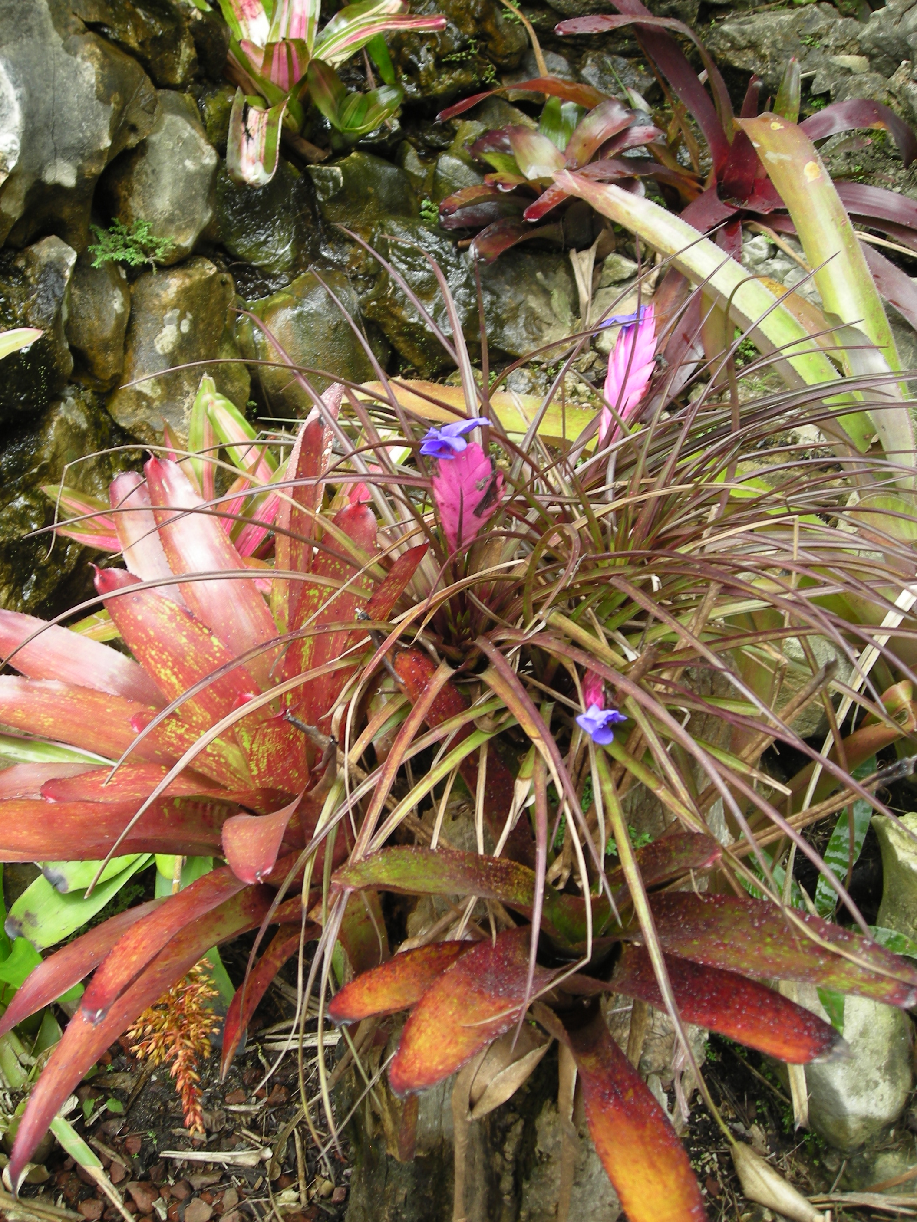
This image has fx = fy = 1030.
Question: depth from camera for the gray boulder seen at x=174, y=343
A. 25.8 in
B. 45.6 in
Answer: B

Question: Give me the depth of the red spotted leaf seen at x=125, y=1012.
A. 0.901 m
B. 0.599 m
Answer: B

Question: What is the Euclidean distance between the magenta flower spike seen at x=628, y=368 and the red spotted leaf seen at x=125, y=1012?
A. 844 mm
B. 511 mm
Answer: B

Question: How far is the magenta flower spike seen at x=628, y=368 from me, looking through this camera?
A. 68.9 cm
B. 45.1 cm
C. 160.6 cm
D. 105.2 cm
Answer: A

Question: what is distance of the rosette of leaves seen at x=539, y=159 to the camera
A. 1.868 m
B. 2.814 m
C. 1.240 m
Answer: C

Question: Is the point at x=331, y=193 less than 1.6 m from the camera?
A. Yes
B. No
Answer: A

